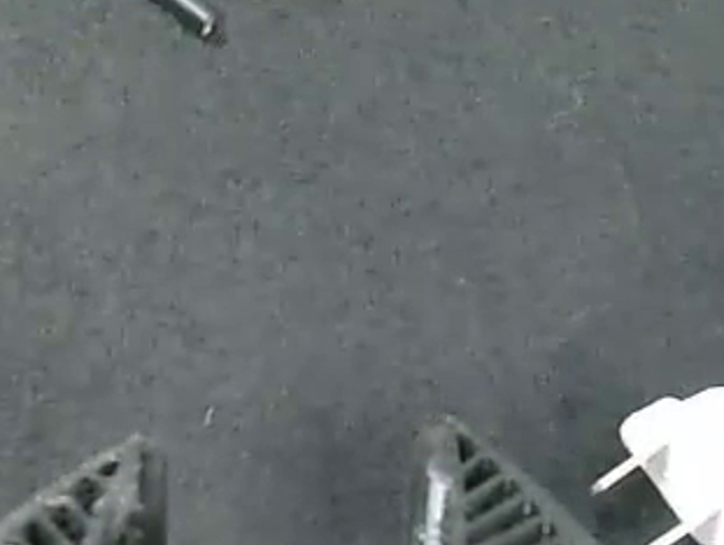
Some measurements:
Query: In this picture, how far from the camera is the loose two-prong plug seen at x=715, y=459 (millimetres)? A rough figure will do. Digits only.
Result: 161
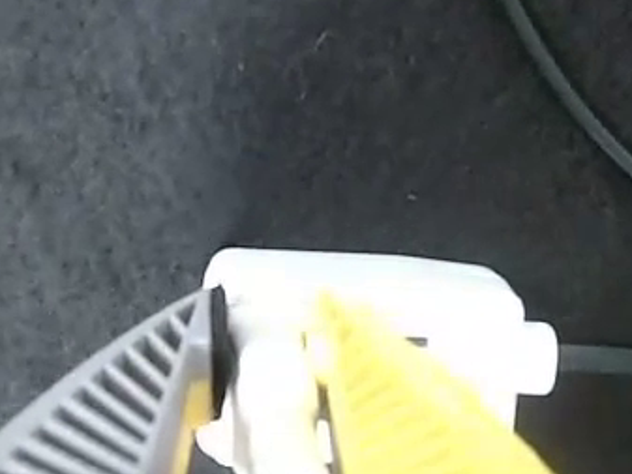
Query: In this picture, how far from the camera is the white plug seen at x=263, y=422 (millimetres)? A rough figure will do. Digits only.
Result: 110
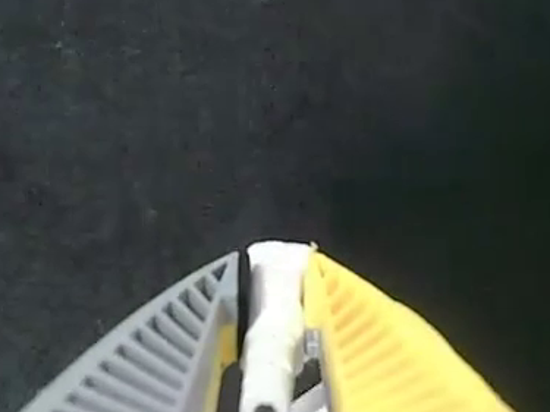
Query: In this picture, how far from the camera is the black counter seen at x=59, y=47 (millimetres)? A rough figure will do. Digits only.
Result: 180
